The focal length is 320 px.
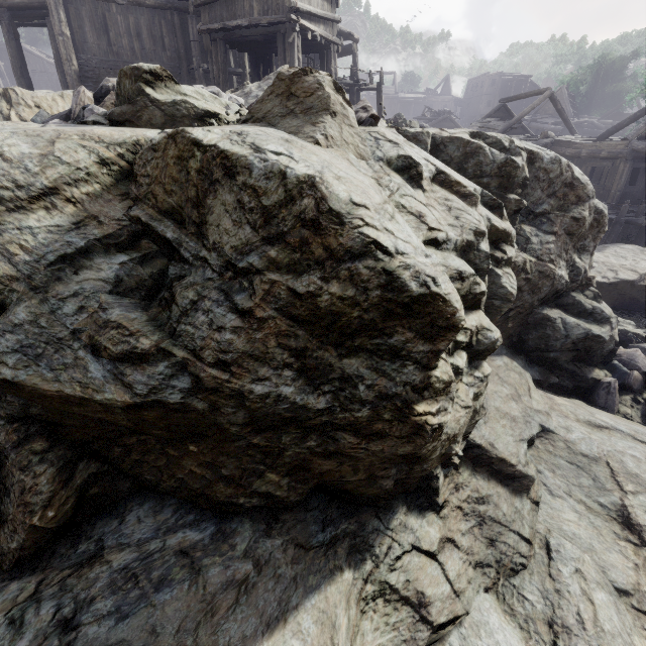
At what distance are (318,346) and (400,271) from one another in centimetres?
86

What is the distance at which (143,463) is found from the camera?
10.5 feet

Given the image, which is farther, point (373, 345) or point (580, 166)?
point (580, 166)

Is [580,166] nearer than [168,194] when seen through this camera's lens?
No

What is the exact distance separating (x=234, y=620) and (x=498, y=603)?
3568mm

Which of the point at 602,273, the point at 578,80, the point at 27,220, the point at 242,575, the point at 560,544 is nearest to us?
the point at 27,220

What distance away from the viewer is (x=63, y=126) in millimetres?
3695

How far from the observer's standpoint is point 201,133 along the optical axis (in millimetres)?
2545

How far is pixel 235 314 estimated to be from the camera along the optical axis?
2465mm

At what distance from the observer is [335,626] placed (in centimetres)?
317

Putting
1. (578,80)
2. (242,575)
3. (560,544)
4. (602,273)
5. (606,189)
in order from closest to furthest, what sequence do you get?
(242,575)
(560,544)
(602,273)
(606,189)
(578,80)

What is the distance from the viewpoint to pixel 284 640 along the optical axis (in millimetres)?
2910

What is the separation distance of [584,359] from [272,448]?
9.15m

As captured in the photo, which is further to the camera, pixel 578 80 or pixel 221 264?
pixel 578 80

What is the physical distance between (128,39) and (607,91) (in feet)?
203

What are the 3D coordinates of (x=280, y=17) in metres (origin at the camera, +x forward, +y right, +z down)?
(10.09, -1.34, -9.53)

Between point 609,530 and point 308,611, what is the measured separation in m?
4.95

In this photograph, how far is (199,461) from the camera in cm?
308

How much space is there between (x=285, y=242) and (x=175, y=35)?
2069cm

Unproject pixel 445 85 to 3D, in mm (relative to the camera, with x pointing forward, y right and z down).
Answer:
(58094, 22057, -42753)

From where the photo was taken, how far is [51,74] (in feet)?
161

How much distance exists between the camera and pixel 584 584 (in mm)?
4207

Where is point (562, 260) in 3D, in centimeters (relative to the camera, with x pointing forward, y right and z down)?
(746, 553, -143)
